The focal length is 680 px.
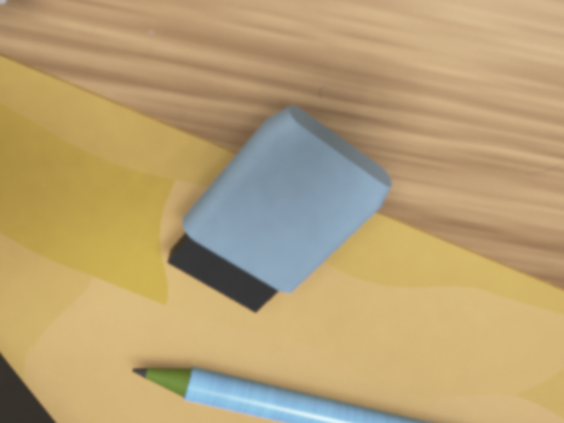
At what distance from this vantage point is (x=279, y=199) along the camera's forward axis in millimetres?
161

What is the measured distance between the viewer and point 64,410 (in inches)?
8.73

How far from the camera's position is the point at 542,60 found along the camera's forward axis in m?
0.150

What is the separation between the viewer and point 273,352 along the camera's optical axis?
0.204 meters

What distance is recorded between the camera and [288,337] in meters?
0.200

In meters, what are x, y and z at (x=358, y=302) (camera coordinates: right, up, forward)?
(0.022, -0.026, 0.191)

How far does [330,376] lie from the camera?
20.9 cm

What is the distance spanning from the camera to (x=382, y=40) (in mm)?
148

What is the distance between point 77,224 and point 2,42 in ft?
0.162

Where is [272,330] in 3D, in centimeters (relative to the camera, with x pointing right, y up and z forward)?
(-0.3, -3.5, 19.8)

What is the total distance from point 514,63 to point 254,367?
4.56 inches

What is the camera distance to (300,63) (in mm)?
152

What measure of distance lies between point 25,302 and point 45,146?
0.053 m

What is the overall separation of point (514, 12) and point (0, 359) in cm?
17.1
